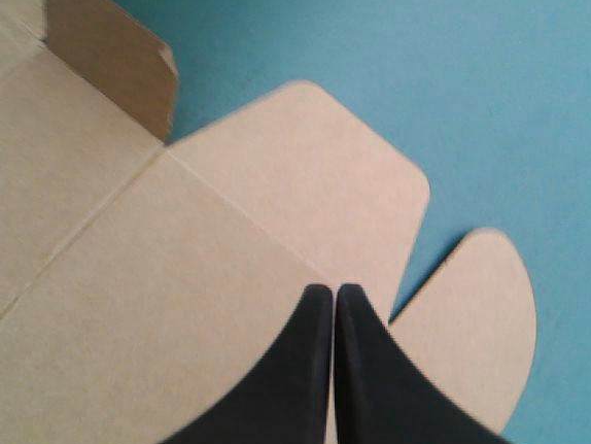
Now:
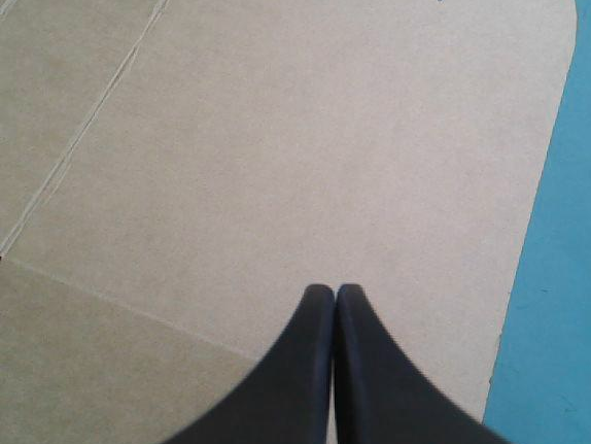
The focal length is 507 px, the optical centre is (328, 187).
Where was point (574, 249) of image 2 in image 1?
out of view
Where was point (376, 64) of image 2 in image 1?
hidden
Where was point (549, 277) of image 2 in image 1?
out of view
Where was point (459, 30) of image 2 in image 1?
hidden
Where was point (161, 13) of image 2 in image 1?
[70, 268]
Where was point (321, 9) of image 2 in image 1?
[259, 309]
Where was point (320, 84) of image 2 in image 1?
hidden
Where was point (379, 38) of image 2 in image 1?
hidden
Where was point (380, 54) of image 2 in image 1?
hidden
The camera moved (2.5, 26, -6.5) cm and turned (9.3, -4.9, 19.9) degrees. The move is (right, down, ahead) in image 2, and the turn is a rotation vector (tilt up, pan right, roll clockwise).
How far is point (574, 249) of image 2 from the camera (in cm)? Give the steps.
Same point in image 1: out of view, so can't triangulate
Depth by eye: about 31.0 cm
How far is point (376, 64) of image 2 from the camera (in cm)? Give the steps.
Same point in image 1: hidden, so can't triangulate
Depth by eye: about 35.3 cm
